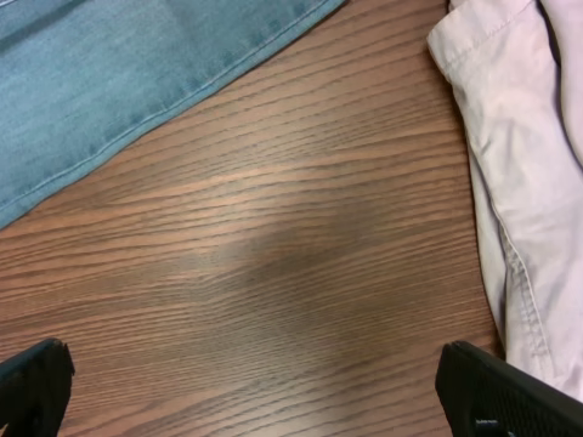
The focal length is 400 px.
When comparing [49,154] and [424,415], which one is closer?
[49,154]

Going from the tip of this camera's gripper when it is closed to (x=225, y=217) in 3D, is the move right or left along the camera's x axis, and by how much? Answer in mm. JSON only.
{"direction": "left", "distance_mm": 42}

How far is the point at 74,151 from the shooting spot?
0.295 metres

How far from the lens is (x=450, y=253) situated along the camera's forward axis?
0.310 meters

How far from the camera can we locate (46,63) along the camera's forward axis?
0.291 m

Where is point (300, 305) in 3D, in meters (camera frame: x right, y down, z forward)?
(0.006, 0.067, 0.308)

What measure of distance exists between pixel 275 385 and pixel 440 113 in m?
0.244

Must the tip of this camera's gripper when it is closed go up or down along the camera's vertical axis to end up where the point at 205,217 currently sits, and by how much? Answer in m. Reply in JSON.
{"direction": "up", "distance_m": 0.035}

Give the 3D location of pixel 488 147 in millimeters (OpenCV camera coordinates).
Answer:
(133, -48, 280)

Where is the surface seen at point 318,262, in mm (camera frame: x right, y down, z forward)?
(20, 34, 307)

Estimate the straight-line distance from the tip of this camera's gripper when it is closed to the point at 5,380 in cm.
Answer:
5.1

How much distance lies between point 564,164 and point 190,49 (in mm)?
271

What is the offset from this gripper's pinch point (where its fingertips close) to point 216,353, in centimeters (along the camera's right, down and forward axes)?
(-5.0, 7.2, 21.2)

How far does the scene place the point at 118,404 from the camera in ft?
1.002

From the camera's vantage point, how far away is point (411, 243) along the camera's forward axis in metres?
0.309

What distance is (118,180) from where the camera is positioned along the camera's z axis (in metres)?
0.297

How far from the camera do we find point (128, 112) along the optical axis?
29.5 centimetres

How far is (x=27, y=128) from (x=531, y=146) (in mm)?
366

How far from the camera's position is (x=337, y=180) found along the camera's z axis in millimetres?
304

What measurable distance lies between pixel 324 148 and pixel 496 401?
24.2 centimetres

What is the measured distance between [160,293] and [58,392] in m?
0.224

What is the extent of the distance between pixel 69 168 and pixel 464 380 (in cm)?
30.6

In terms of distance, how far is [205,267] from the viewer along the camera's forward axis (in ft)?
0.995
